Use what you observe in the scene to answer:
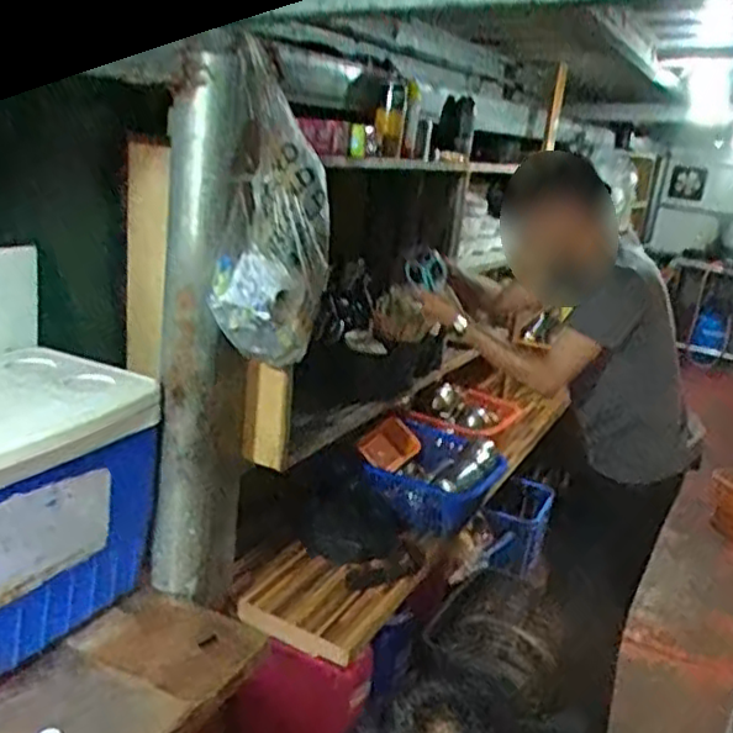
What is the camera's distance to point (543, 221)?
1897 mm

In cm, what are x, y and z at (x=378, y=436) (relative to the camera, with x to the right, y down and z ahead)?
(3.2, 19.2, 215.7)

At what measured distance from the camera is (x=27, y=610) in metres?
1.156

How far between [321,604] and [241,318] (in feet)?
2.331

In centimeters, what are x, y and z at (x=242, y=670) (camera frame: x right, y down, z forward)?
(-20.3, 49.8, 127.9)

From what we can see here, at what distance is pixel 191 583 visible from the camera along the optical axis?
150.8cm

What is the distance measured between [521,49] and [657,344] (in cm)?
133.8

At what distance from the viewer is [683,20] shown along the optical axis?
2514mm

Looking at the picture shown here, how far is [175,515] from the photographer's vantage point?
1.464 m

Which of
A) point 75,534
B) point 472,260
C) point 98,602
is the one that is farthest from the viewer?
point 472,260

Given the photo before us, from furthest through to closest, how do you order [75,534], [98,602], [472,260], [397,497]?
[472,260] → [397,497] → [98,602] → [75,534]

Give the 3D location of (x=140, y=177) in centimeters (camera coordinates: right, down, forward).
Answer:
(-43.1, -36.0, 148.5)

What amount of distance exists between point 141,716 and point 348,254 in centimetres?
129.0

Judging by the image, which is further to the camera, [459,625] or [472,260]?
[472,260]

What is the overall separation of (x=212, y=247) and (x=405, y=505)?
3.303ft

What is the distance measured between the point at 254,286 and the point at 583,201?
942 millimetres

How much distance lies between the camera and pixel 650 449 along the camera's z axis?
1.870m

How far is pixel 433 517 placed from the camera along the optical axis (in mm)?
1979

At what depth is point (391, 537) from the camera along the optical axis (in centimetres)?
200.7

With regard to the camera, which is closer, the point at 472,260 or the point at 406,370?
the point at 406,370

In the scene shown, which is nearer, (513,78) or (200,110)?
(200,110)

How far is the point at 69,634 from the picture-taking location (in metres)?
1.314

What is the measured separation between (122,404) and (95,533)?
0.211 meters
